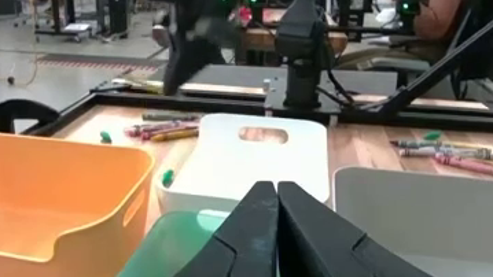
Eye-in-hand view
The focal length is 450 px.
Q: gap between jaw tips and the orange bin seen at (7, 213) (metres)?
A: 0.420 m.
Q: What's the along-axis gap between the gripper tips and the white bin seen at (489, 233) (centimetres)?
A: 24.2 cm.
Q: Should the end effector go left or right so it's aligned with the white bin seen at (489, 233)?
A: Right.
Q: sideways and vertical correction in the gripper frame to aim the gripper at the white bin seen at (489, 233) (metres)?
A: 0.214 m right and 0.169 m down.
